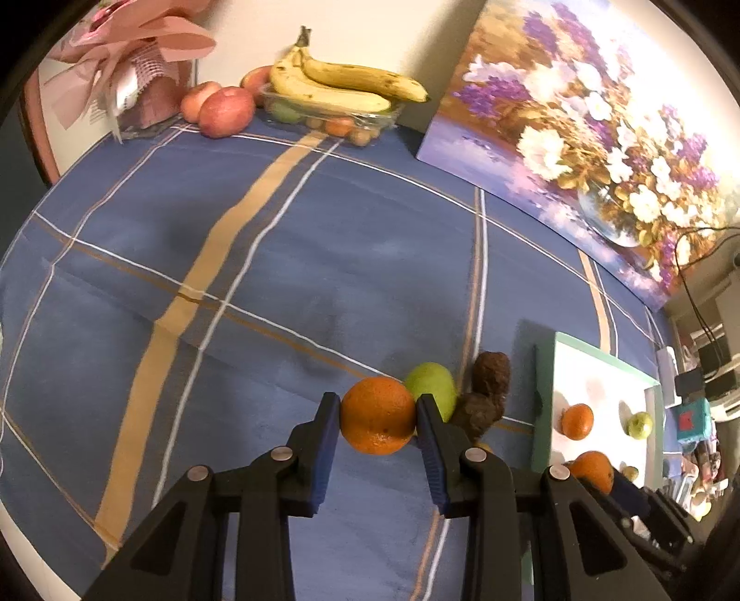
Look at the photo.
> Which has the larger depth value, the tablecloth near (277, 286) or the flower painting near (578, 138)?
The flower painting is the farther one.
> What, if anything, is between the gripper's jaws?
A round orange fruit is between the gripper's two black jaws.
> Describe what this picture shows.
A black gripper is over a table with a blue striped cloth, with fruit, a pale green-edged tray, a floral painting and a wrapped item in pink around it.
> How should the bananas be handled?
Lift them gently by the stem end without squeezing, since they bruise easily.
> Which one is more distant from the lens: the spot at pixel (248, 146) or the spot at pixel (276, 231)?
The spot at pixel (248, 146) is farther.
